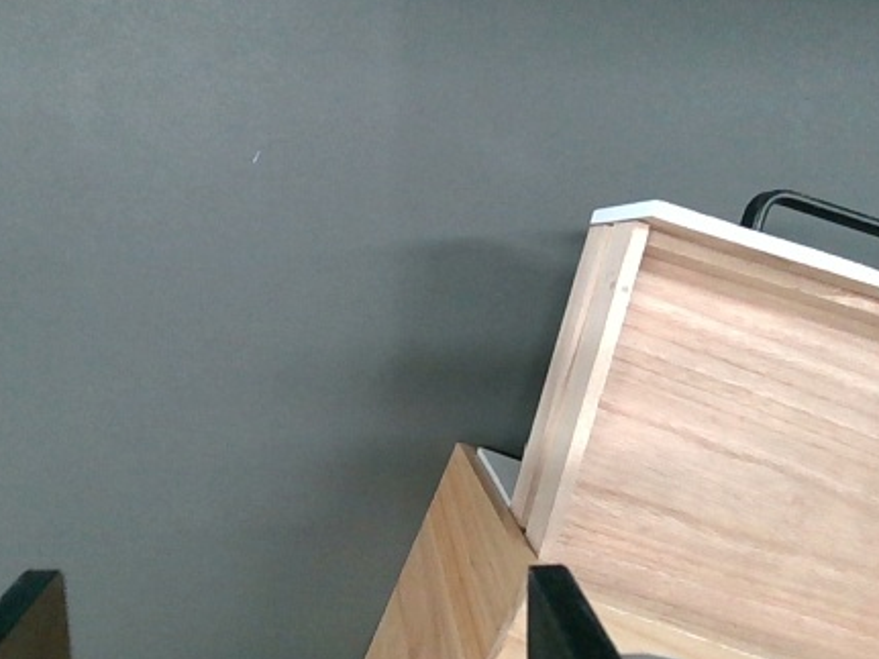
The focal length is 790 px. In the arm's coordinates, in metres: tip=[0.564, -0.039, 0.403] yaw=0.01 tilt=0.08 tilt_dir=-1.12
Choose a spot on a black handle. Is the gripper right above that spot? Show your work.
Black handle: at (778, 198)
Going straight down, the gripper lands at: (318, 318)
Gap right in the image ≈ 0.263 m
Gap up in the image ≈ 0.082 m
Image right, in the arm's axes = (cos(yaw), sin(yaw)) = (cos(0.01), sin(0.01)) = (1.000, 0.010)
Image up, in the arm's axes = (-sin(yaw), cos(yaw)) = (-0.010, 1.000)
Move = gap right × image right + gap up × image up = 0.263 × (1.000, 0.010) + 0.082 × (-0.010, 1.000) = (0.262, 0.085) m
Goal = tip + move = (0.564, -0.039) + (0.262, 0.085) = (0.826, 0.046) m
Length of the move = √(0.262² + 0.085²) = 0.275 m
Lined up (within 0.02 m)? 0.275 ≥ 0.02, so no
